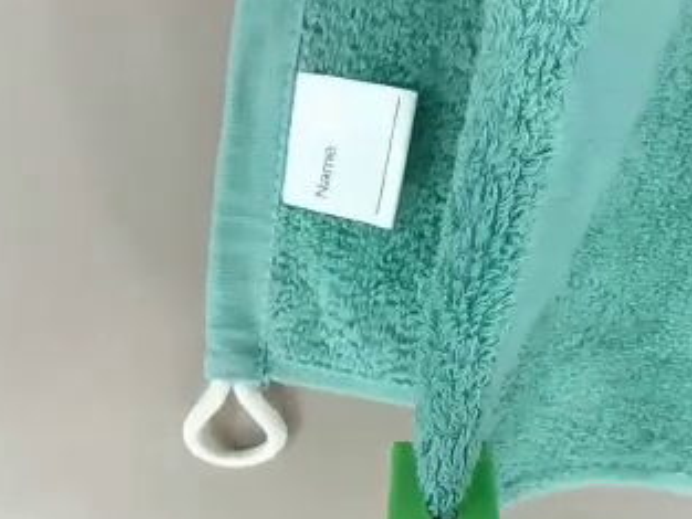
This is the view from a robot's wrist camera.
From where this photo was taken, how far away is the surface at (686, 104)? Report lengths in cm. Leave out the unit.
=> 16.4
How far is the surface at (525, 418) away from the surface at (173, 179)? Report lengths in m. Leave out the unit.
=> 0.106
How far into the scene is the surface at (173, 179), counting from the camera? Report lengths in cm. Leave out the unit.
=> 20.0
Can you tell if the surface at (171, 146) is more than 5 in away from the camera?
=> yes
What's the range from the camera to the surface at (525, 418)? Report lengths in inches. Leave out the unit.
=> 7.5
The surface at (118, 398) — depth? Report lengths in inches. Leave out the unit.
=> 8.9
